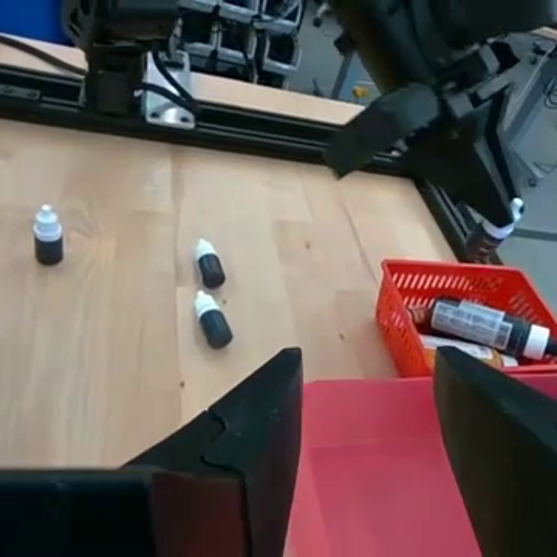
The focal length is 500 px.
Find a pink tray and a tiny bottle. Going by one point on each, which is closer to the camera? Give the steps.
Pink tray: pixel (379, 505), depth ≈ 32.2 cm
Tiny bottle: pixel (48, 242), depth ≈ 36.3 cm
Depths: 32.2 < 36.3
Closer: pink tray
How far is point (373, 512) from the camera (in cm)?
31.8
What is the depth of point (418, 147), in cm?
29.5
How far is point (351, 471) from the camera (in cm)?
33.4
